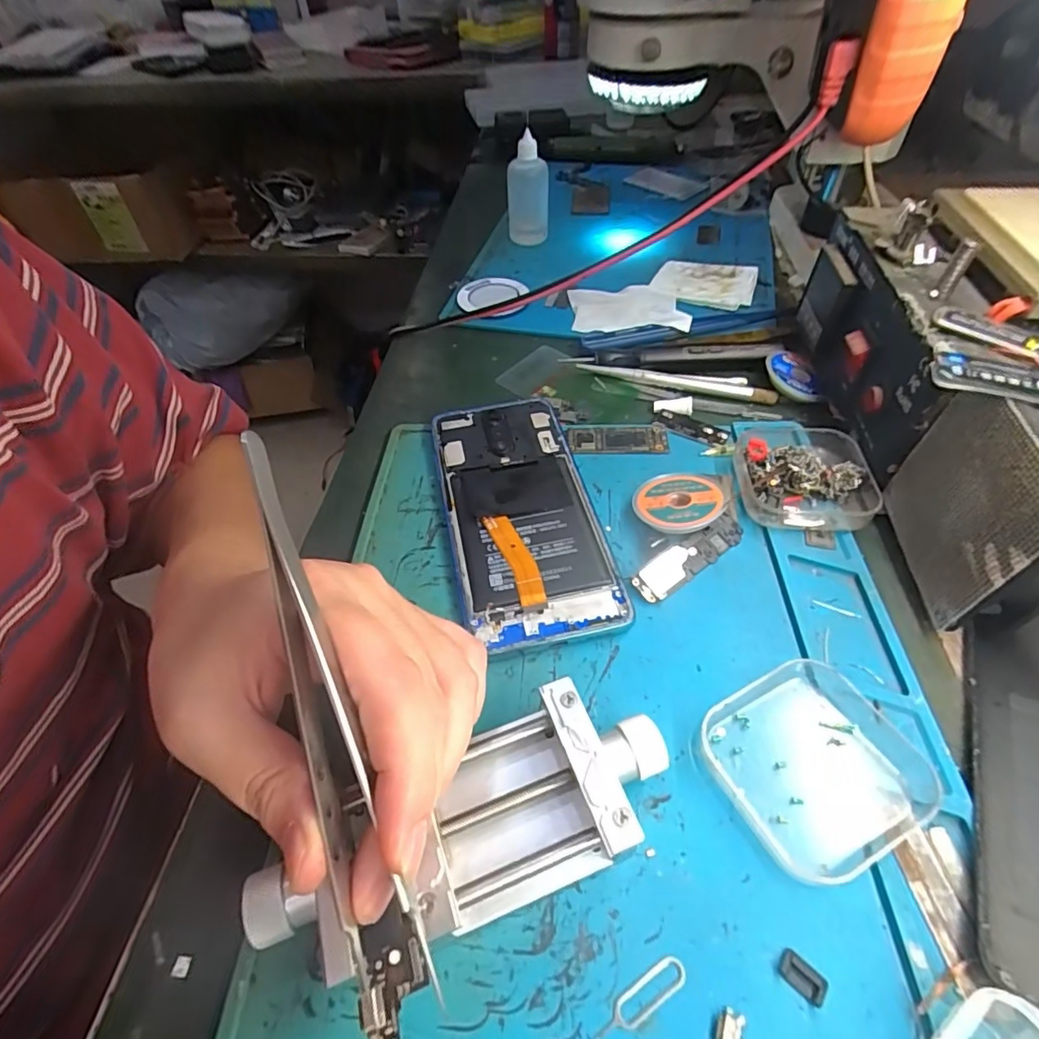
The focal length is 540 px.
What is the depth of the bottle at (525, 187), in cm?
47.6
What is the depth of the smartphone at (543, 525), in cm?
28.5
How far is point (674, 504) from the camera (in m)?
0.273
